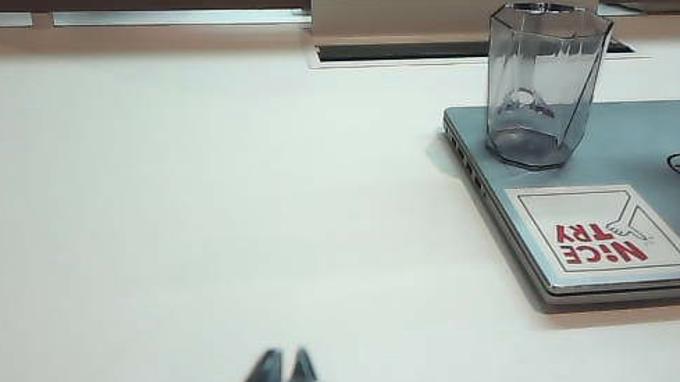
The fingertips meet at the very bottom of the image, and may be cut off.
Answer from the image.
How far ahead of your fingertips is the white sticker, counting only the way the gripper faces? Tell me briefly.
That'd be 9.9 in.
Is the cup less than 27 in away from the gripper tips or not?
yep
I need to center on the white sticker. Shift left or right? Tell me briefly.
I'd say right.
